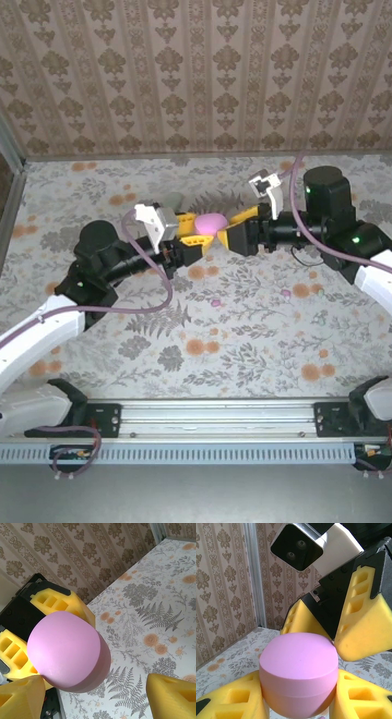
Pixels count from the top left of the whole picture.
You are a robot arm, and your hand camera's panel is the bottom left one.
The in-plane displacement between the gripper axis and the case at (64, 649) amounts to 1.8 cm left and 1.8 cm up.
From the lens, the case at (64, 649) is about 9.1 cm away.
